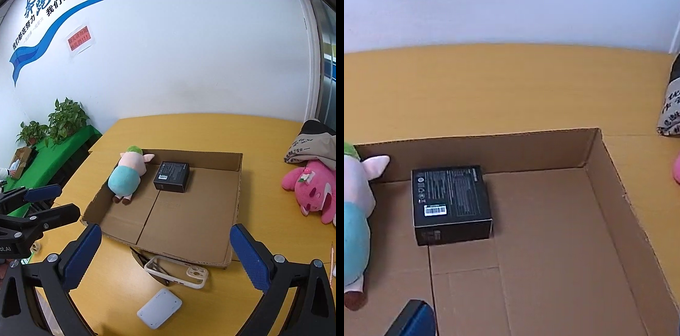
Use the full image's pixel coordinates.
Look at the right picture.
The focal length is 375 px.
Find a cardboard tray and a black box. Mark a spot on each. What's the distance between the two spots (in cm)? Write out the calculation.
Cardboard tray: at (617, 200), depth ≈ 49.1 cm
Black box: at (451, 203), depth ≈ 45.5 cm
Difference across the image ≈ 21.2 cm
Depth difference = 49.1 - 45.5 = 3.6 cm
Distance = √(difference across the image² + depth difference²) = √(21.2² + 3.6²) = 21.5 cm
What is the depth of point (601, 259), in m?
0.491
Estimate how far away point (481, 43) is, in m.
0.863
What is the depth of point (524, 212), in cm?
52.2
